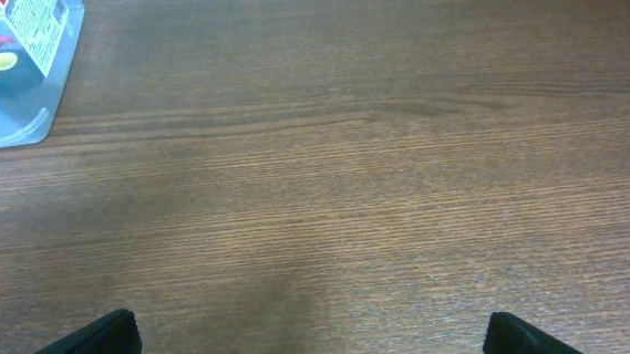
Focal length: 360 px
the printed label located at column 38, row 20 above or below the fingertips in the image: above
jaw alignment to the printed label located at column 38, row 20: 7 inches left, 3 inches up
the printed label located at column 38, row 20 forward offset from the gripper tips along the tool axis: 8 inches
